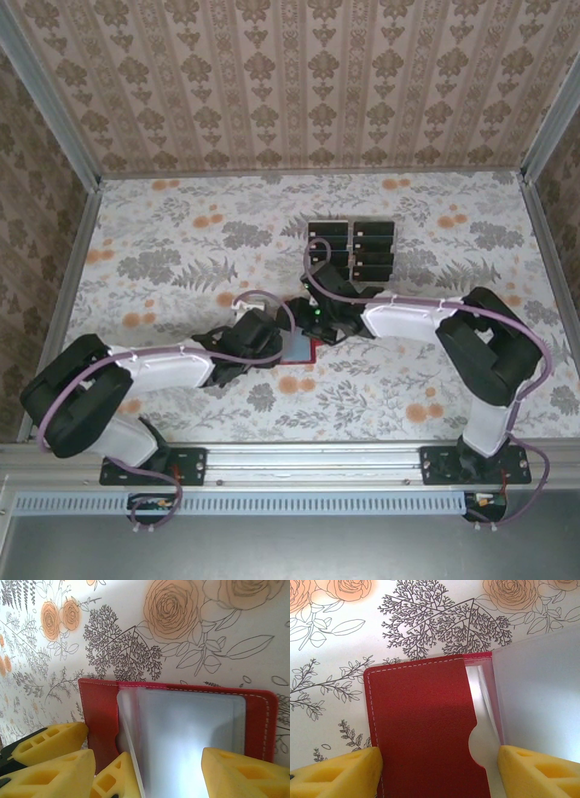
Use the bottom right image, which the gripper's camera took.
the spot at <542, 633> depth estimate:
4.6 inches
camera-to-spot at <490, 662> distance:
4.3 inches
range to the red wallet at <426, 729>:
3.9 inches
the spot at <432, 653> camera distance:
4.3 inches
